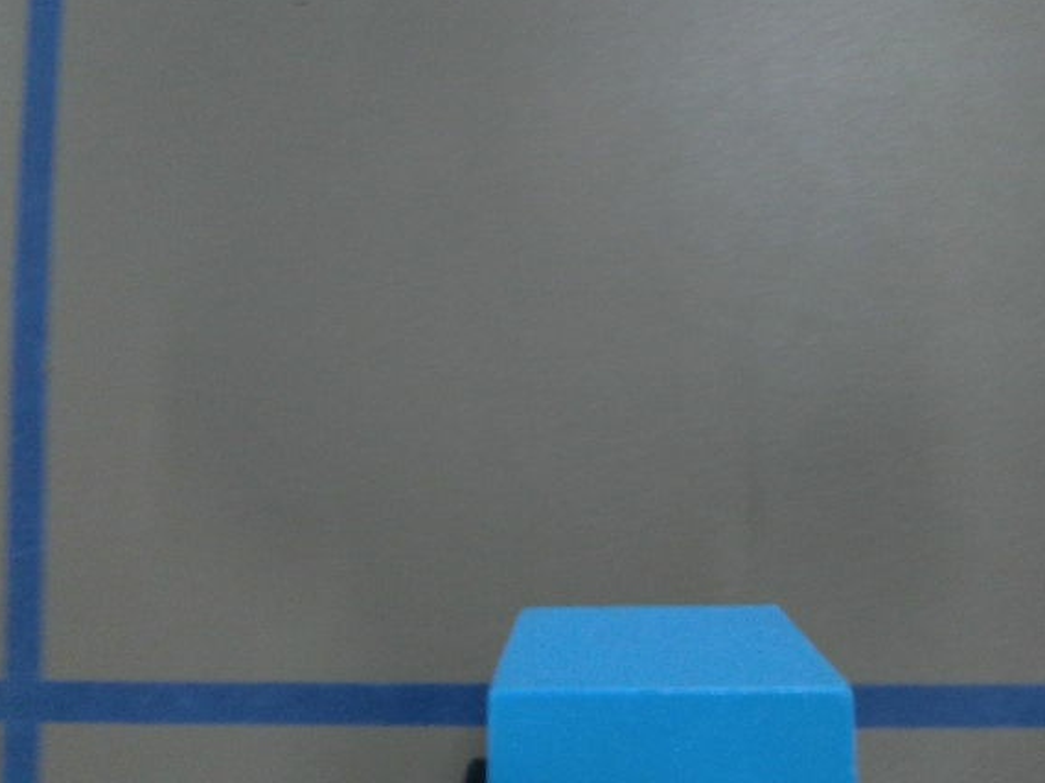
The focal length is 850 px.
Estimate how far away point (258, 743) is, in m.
0.20
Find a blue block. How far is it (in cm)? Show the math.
Location: (608, 695)
Edges: (490, 694), (850, 694)
Size in the image = 850 - 490 = 360 px
Actual size: about 5.0 cm
Distance from the camera = focal length * actual size / size in the image = 850 * 5.0 / 360 = 11.8 cm
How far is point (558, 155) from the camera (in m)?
0.22
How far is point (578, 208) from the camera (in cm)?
21.8
